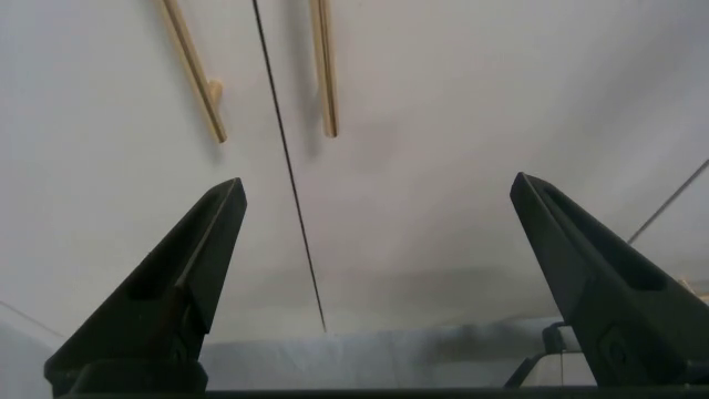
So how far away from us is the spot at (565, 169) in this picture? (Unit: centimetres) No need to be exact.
36 cm
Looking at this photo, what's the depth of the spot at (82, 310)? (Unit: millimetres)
532 mm
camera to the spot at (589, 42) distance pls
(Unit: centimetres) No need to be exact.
25 cm
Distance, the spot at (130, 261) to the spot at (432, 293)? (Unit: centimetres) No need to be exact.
42 cm
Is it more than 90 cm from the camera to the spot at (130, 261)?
no
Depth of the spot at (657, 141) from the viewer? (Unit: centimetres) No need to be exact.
34 cm
